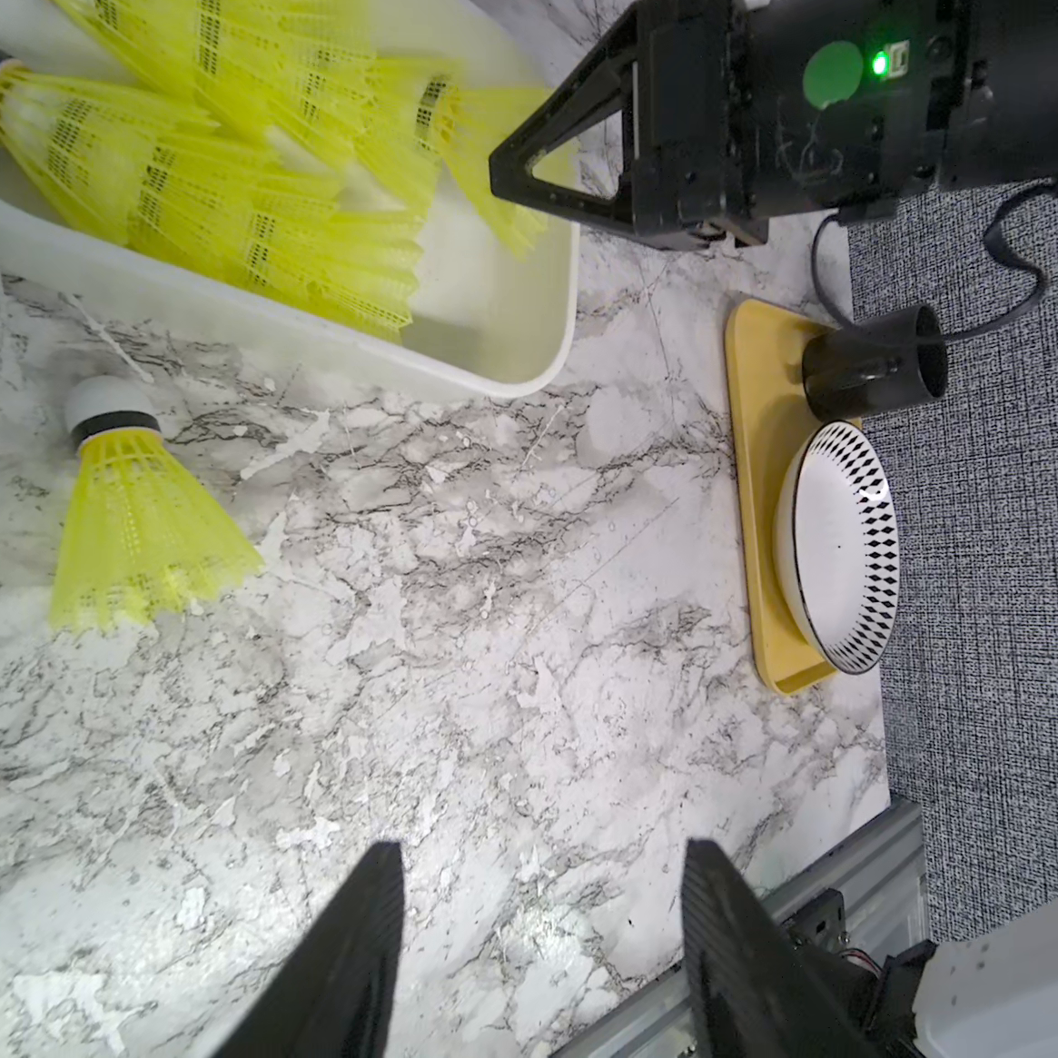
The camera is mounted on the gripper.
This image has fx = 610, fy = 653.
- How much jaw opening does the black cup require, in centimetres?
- 7.4 centimeters
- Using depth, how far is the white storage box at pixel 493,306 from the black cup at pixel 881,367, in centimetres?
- 36.6 centimeters
